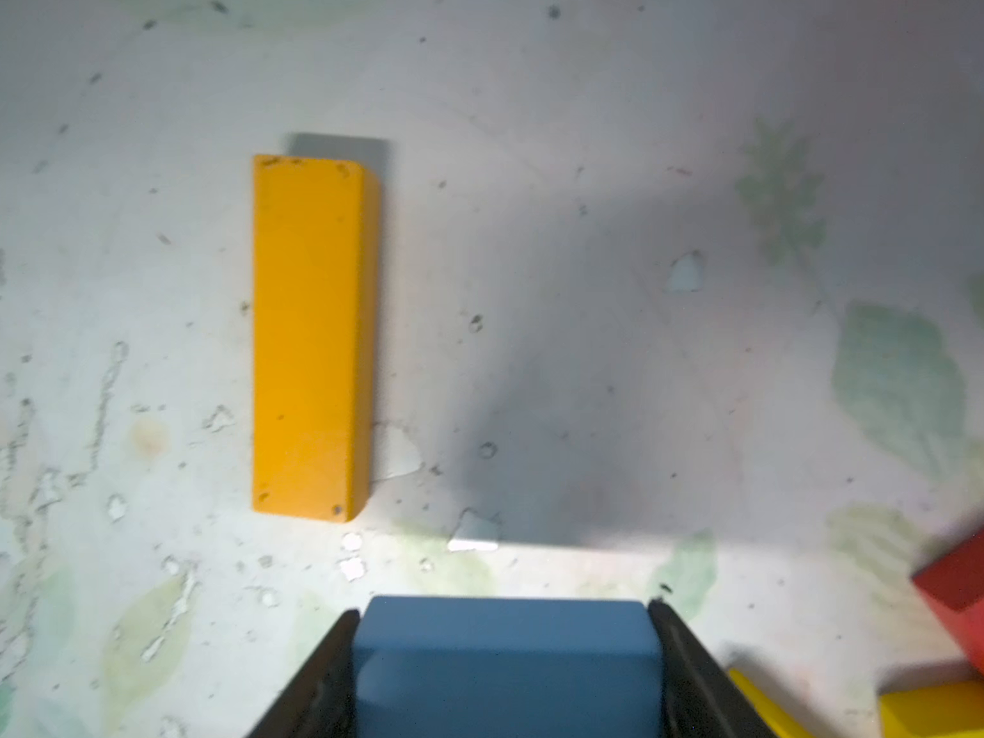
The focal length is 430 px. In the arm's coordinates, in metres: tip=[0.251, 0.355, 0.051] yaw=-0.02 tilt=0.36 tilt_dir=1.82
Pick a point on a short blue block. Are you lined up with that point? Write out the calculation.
Short blue block: at (507, 671)
Where the gripper would land: (492, 619)
Error right in the picture ≈ 0.005 m
Error up in the picture ≈ 0.005 m (as if seen from straight overhead; perspective puts the point's pixel below the landing spot)
Picture right, in the arm's axes = (cos(yaw), sin(yaw)) = (cos(-0.02), sin(-0.02)) = (1.000, -0.020)
Picture up, in the arm's axes = (-sin(yaw), cos(yaw)) = (0.020, 1.000)
Move = error right · picture right + error up · picture up = 0.005 · (1.000, -0.020) + 0.005 · (0.020, 1.000) = (0.005, 0.005) m
Goal = tip + move = (0.251, 0.355) + (0.005, 0.005) = (0.256, 0.360) m
Length of the move = √(0.005² + 0.005²) = 0.007 m
Lined up (within 0.02 m)? 0.007 < 0.02, so yes
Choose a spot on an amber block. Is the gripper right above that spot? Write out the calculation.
Amber block: at (308, 331)
Where the gripper would land: (492, 619)
Error right in the picture ≈ -0.051 m
Error up in the picture ≈ 0.058 m
Picture right, in the arm's axes = (cos(yaw), sin(yaw)) = (cos(-0.02), sin(-0.02)) = (1.000, -0.020)
Picture up, in the arm's axes = (-sin(yaw), cos(yaw)) = (0.020, 1.000)
Move = error right · picture right + error up · picture up = -0.051 · (1.000, -0.020) + 0.058 · (0.020, 1.000) = (-0.050, 0.059) m
Goal = tip + move = (0.251, 0.355) + (-0.050, 0.059) = (0.201, 0.414) m
Length of the move = √((-0.050)² + 0.059²) = 0.077 m
Lined up (within 0.02 m)? 0.077 ≥ 0.02, so no
